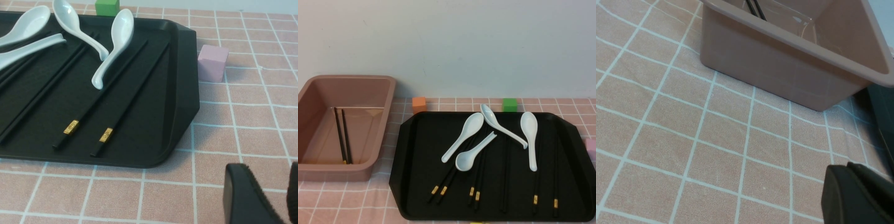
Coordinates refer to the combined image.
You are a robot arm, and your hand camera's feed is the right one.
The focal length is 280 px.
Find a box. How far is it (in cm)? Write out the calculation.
Pixel: (773, 71)
Opposite edges: (700, 55), (891, 55)
Size in the image = 891 - 700 = 191 px
Actual size ≈ 20.9 cm
Distance = focal length × actual size / size in the image = 280 × 20.9 / 191 = 30.6 cm
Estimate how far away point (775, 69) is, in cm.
28.9
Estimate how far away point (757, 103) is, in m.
0.31
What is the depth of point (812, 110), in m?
0.34
